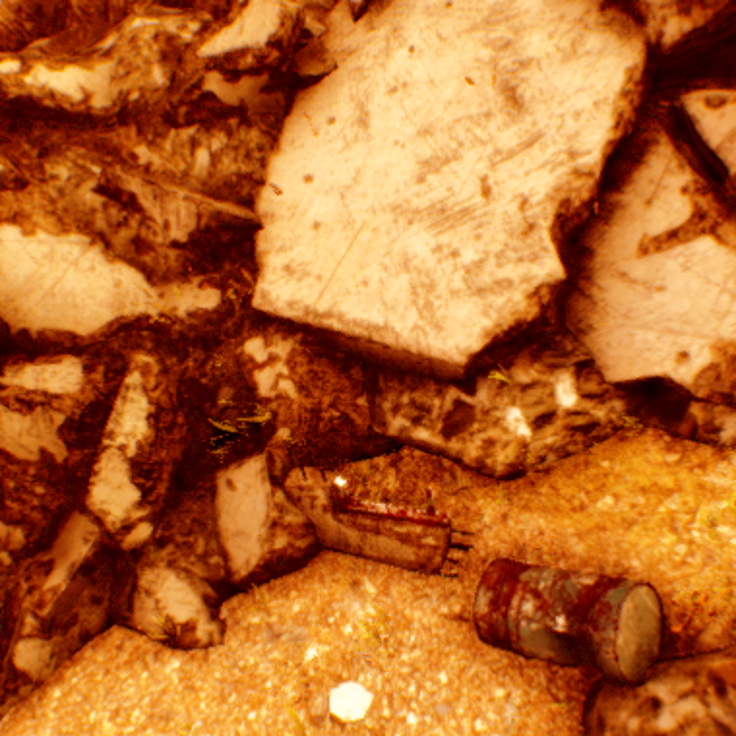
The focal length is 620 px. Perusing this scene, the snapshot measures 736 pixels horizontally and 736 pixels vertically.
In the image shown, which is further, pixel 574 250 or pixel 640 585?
pixel 574 250

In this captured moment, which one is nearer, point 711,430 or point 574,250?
point 711,430

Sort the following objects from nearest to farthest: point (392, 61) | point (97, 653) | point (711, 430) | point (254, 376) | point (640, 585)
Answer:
point (640, 585), point (711, 430), point (97, 653), point (254, 376), point (392, 61)

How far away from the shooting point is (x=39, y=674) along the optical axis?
410 cm

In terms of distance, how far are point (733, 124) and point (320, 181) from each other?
2934 mm

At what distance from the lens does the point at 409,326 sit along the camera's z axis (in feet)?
14.2

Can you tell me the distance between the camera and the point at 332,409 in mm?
4742

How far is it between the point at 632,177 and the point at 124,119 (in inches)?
166

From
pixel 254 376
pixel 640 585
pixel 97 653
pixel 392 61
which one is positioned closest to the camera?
pixel 640 585

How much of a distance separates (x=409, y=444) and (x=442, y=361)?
731 millimetres

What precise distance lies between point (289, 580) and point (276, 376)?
153 centimetres

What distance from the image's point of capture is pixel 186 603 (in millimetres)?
4197

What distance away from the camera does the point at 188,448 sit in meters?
4.75

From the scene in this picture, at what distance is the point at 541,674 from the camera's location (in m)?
3.61

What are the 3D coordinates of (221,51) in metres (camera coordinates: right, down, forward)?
(-1.14, -2.45, 5.16)

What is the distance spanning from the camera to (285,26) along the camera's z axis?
505cm

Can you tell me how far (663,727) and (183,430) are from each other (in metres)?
3.57

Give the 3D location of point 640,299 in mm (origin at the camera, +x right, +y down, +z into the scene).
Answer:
(1863, -450, 4266)

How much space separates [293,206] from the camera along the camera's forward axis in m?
5.18

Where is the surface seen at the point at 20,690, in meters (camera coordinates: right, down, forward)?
(-2.35, 2.19, 4.04)

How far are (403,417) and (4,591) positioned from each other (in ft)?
10.3

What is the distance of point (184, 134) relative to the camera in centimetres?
555

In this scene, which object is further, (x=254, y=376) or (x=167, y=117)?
(x=167, y=117)
